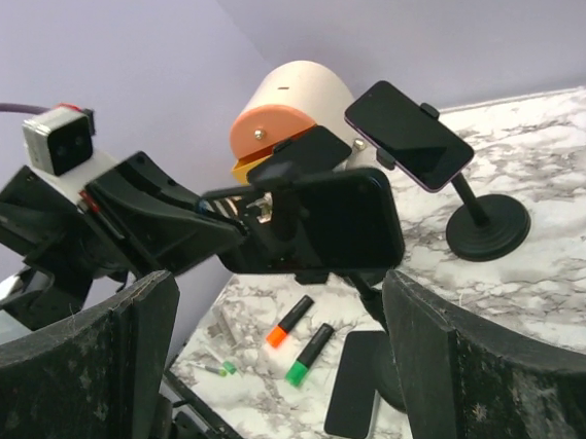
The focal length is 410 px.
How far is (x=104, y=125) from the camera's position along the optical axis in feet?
2.639

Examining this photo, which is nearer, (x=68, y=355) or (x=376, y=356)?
(x=68, y=355)

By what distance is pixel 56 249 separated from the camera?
1.252 ft

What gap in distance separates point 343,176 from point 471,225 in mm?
400

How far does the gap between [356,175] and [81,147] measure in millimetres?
224

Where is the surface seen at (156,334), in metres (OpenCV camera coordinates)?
(-0.043, 0.036, 0.125)

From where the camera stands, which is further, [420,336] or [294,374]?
[294,374]

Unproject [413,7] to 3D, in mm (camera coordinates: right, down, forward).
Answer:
(208, -366, 697)

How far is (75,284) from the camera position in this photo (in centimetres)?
39.5

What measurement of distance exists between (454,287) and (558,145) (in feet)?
0.882

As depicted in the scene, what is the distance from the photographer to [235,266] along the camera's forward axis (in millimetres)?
327

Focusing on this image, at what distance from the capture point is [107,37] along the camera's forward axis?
80.1cm

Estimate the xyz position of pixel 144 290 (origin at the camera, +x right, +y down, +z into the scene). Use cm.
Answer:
(-4.4, 2.1, 11.9)

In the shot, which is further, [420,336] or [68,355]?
[420,336]

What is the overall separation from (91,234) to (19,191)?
0.068 m

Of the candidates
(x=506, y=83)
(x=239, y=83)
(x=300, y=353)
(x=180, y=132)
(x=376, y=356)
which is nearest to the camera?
(x=376, y=356)

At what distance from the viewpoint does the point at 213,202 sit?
0.988 ft

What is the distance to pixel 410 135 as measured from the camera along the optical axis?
46.1 cm

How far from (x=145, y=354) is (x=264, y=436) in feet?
1.779

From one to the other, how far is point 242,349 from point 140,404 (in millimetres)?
657

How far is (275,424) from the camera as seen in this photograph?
23.00 inches

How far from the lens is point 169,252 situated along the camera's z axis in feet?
1.073

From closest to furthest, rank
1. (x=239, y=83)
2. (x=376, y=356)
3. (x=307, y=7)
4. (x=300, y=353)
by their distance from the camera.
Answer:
(x=376, y=356) < (x=300, y=353) < (x=307, y=7) < (x=239, y=83)
